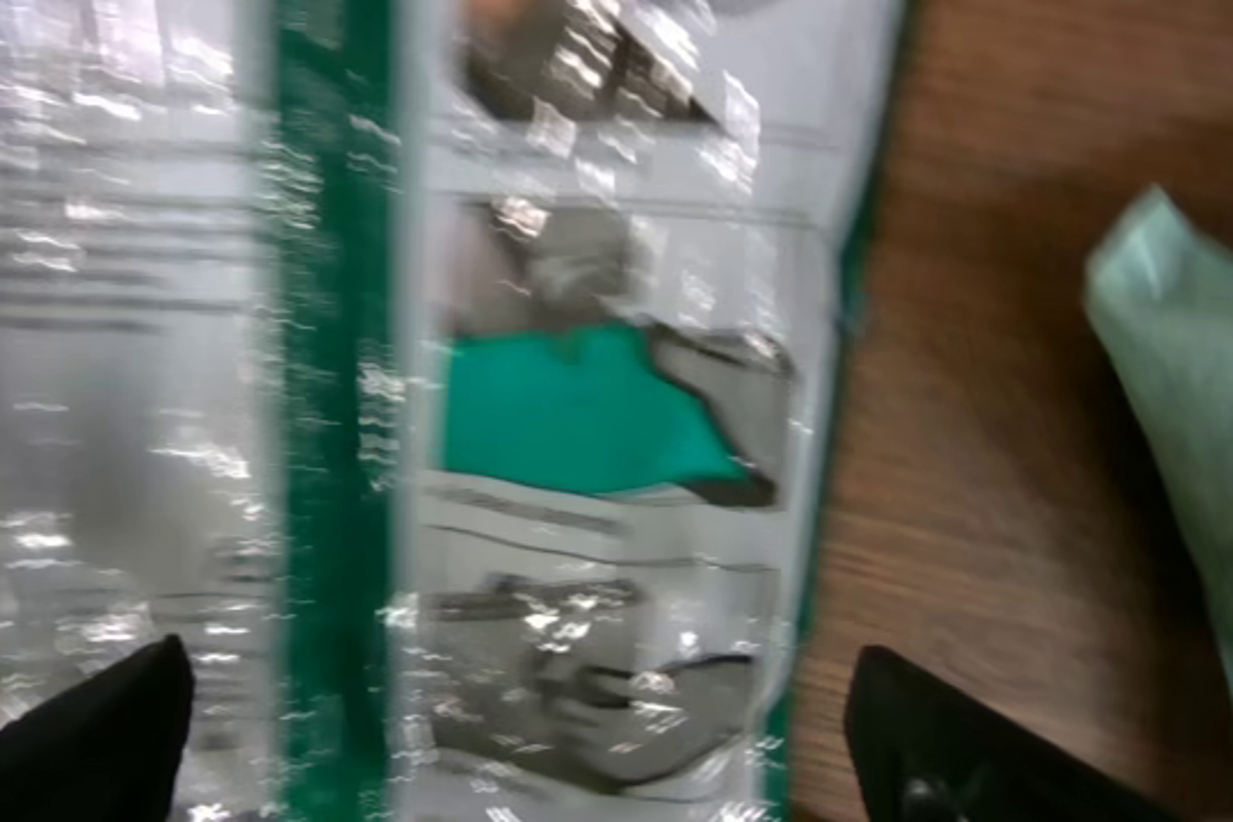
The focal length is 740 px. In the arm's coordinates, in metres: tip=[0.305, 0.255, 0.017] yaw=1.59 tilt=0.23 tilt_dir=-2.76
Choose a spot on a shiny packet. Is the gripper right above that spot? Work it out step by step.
Shiny packet: at (549, 412)
Where the gripper would land: (532, 584)
Offset right in the picture ≈ 0.003 m
Offset up in the picture ≈ 0.029 m
Picture right, in the arm's axes = (cos(yaw), sin(yaw)) = (cos(1.59), sin(1.59)) = (-0.019, 1.000)
Picture up, in the arm's axes = (-sin(yaw), cos(yaw)) = (-1.000, -0.019)
Move = offset right × picture right + offset up × picture up = 0.003 × (-0.019, 1.000) + 0.029 × (-1.000, -0.019) = (-0.029, 0.002) m
Goal = tip + move = (0.305, 0.255) + (-0.029, 0.002) = (0.276, 0.257) m
Distance to move = √((-0.029)² + 0.002²) = 0.029 m
Lined up (within 0.02 m)? 0.029 ≥ 0.02, so no
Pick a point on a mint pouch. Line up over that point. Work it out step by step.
Mint pouch: at (1188, 343)
Where the gripper would land: (532, 584)
Offset right in the picture ≈ 0.074 m
Offset up in the picture ≈ 0.045 m
Picture right, in the arm's axes = (cos(yaw), sin(yaw)) = (cos(1.59), sin(1.59)) = (-0.019, 1.000)
Picture up, in the arm's axes = (-sin(yaw), cos(yaw)) = (-1.000, -0.019)
Move = offset right × picture right + offset up × picture up = 0.074 × (-0.019, 1.000) + 0.045 × (-1.000, -0.019) = (-0.046, 0.073) m
Goal = tip + move = (0.305, 0.255) + (-0.046, 0.073) = (0.259, 0.328) m
Distance to move = √((-0.046)² + 0.073²) = 0.086 m
Lined up already (within 0.02 m)? 0.086 ≥ 0.02, so no
